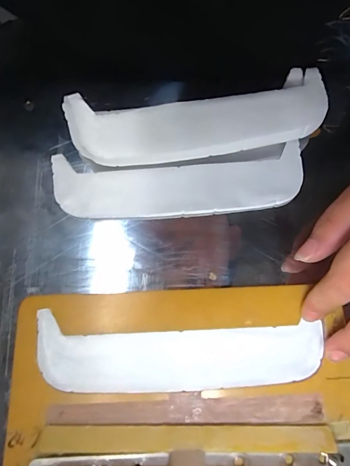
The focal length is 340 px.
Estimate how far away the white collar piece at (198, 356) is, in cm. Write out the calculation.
Opposite edges: (37, 348), (321, 361)
True size ~ 19.3 cm
Size in pixels = sqrt((321 - 37)**2 + (361 - 348)**2) = 284 px
Depth = focal length * true size / size in pixels = 340 * 19.3 / 284 = 23.1 cm
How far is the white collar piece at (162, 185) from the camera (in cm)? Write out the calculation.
Opposite edges: (53, 189), (303, 175)
True size ~ 19.9 cm
Size in pixels = sqrt((303 - 53)**2 + (189 - 175)**2) = 250 px
Depth = focal length * true size / size in pixels = 340 * 19.9 / 250 = 27.1 cm
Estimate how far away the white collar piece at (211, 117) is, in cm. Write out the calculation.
Opposite edges: (70, 134), (329, 106)
True size ~ 20.6 cm
Size in pixels = sqrt((329 - 70)**2 + (134 - 106)**2) = 261 px
Depth = focal length * true size / size in pixels = 340 * 20.6 / 261 = 26.8 cm
